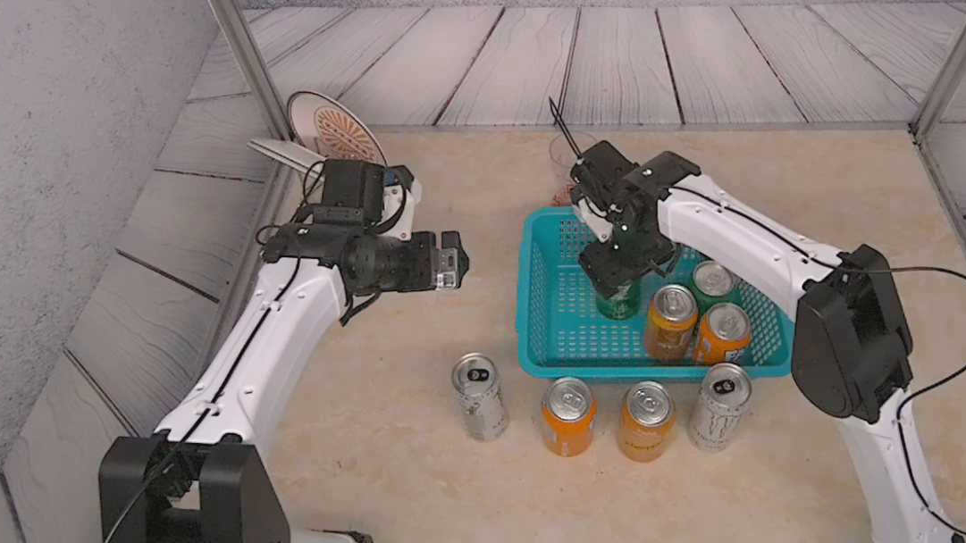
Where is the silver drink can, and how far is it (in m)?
(475, 376), 0.778 m
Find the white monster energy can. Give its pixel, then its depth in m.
(721, 403), 0.762 m
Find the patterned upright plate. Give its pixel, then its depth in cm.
(318, 123), 105.9 cm
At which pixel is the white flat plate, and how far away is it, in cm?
(286, 155), 92.0 cm
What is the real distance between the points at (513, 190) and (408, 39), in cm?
30.6
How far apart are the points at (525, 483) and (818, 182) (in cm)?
69.3
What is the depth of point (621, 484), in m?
0.84
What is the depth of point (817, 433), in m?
0.87
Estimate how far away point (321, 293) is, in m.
0.55
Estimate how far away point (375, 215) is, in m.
0.69
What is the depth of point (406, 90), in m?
1.21
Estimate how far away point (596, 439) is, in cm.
87.2
